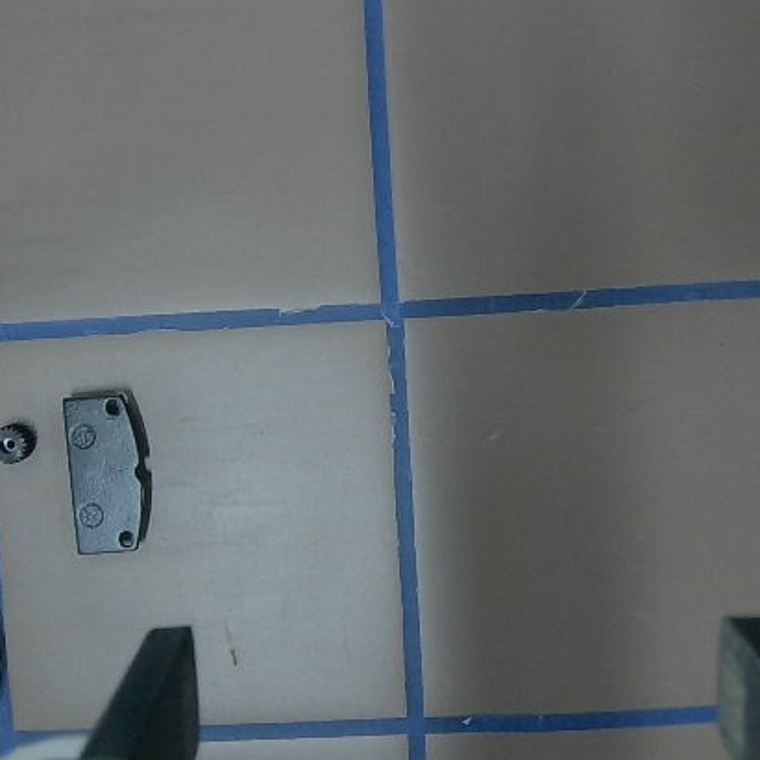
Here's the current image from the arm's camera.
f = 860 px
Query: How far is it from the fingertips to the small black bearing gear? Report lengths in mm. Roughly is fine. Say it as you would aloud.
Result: Three hundred eighty-eight millimetres.
